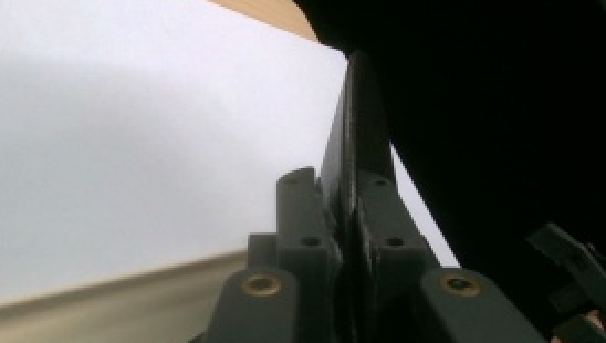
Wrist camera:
Q1. Depth to point (x=166, y=330), please. A rough figure will do. Tell me briefly.
A1. 9 in or so.

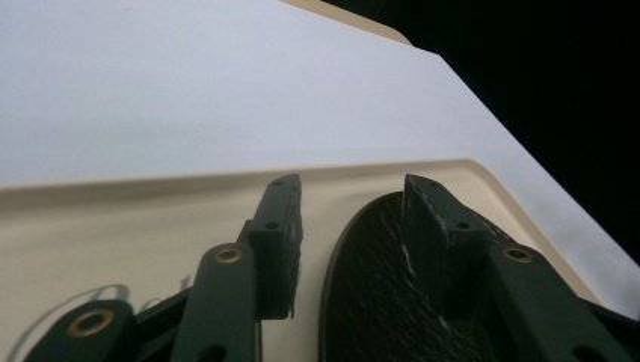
Q2. Depth to point (x=110, y=228), please. A rough figure will do. Tell me briefly.
A2. 5 in or so.

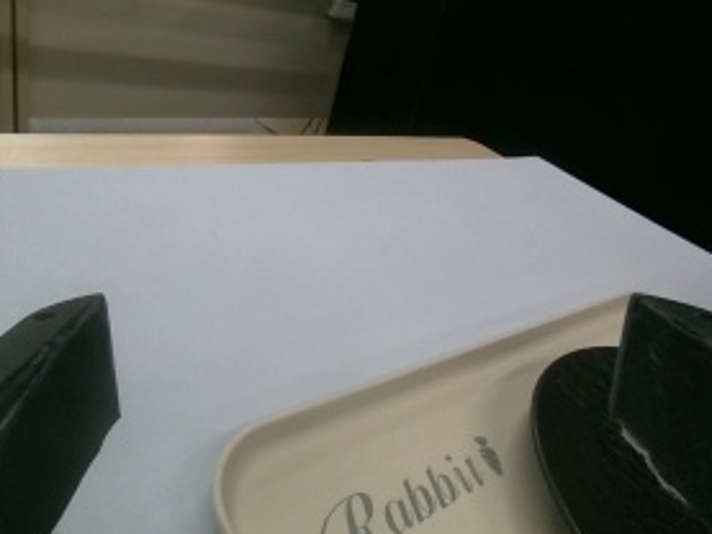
Q3. Depth to point (x=376, y=340), please. A rough figure will do. Tell me briefly.
A3. 12 in or so.

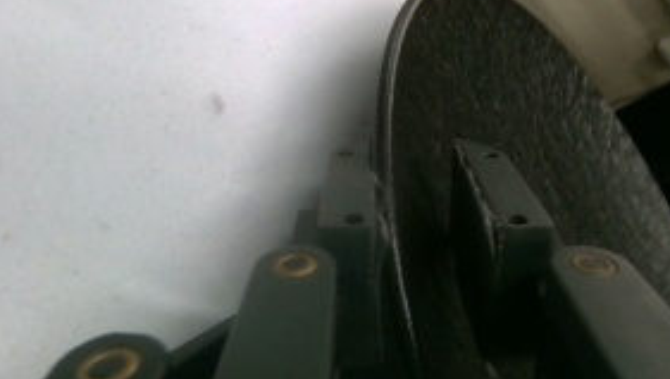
Q4. Depth to point (x=544, y=339), please. A rough figure will do. Tell me briefly.
A4. 3 in or so.

